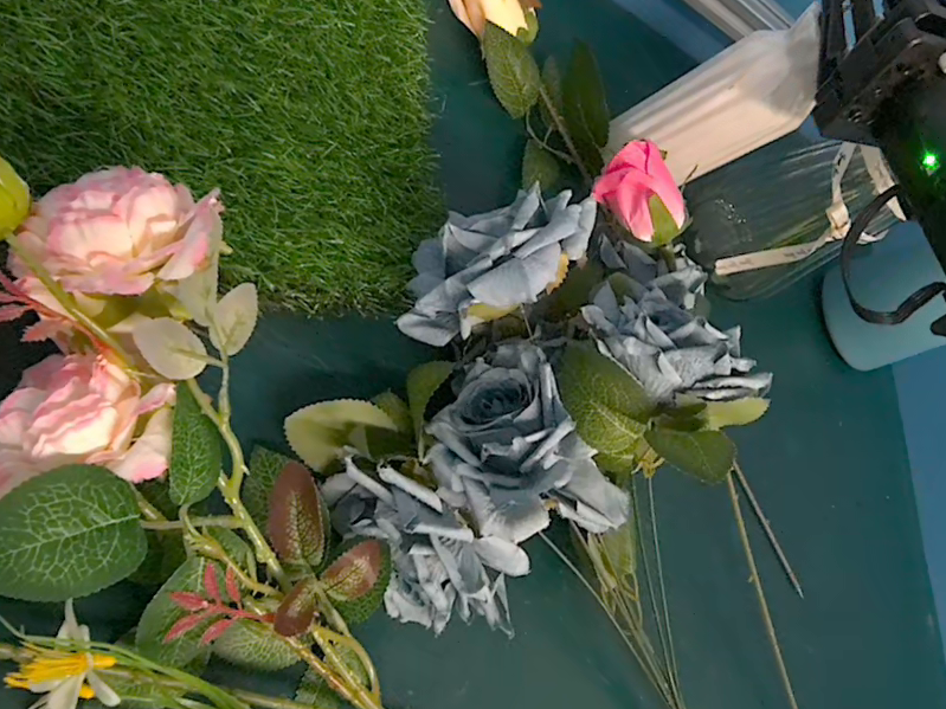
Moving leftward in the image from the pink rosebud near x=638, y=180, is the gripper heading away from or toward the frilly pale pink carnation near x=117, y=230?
toward
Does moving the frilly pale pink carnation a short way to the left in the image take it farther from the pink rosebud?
yes
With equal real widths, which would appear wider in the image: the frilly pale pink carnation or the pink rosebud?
the frilly pale pink carnation
